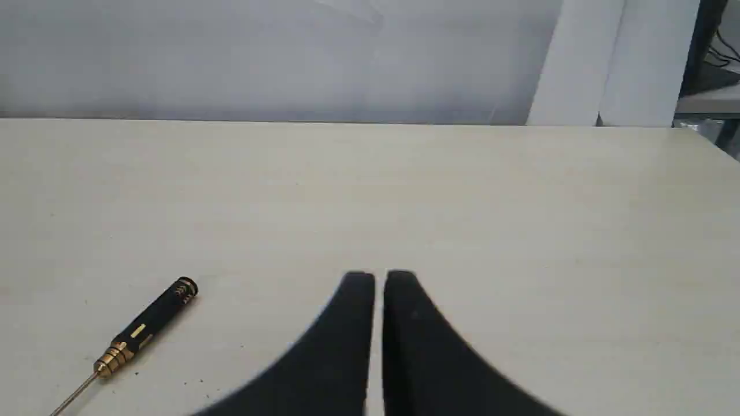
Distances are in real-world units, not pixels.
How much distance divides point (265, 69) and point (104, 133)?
21.1cm

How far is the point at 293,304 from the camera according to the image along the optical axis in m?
0.39

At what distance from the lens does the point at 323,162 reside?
600 millimetres

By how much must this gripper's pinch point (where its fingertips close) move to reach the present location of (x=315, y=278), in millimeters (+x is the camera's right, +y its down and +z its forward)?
(-46, 41, 296)

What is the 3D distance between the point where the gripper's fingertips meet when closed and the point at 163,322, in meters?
0.28

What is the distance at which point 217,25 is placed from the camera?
62.4cm

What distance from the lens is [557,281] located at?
1.412ft

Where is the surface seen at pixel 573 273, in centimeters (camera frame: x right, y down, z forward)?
(17.2, 6.6, 44.1)

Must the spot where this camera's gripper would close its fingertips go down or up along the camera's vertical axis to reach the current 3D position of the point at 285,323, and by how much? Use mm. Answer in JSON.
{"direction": "down", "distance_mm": 66}

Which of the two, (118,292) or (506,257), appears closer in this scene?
(118,292)

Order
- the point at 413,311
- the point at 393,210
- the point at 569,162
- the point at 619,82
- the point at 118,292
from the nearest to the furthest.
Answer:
the point at 413,311 → the point at 118,292 → the point at 393,210 → the point at 569,162 → the point at 619,82

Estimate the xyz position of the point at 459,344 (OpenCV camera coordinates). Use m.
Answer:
(0.014, 0.024, 0.084)

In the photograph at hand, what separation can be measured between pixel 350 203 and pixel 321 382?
1.488ft

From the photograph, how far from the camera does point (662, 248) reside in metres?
0.48

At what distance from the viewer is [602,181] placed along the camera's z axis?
59.2 cm

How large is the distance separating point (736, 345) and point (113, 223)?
51.3 cm

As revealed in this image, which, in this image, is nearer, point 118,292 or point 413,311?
point 413,311

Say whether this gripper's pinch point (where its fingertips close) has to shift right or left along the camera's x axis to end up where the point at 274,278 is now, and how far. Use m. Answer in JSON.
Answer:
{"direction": "left", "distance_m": 0.079}

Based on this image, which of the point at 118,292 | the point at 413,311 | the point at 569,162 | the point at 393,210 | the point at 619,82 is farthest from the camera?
the point at 619,82

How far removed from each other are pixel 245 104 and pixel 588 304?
481 millimetres

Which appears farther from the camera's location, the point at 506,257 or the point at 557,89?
the point at 557,89

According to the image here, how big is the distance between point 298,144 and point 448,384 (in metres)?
0.58

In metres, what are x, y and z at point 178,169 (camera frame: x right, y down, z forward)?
(-0.209, -0.029, 0.565)

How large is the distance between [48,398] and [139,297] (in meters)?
0.09

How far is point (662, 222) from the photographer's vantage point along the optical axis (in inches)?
20.50

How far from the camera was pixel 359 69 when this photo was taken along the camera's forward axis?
668 mm

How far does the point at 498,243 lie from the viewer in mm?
473
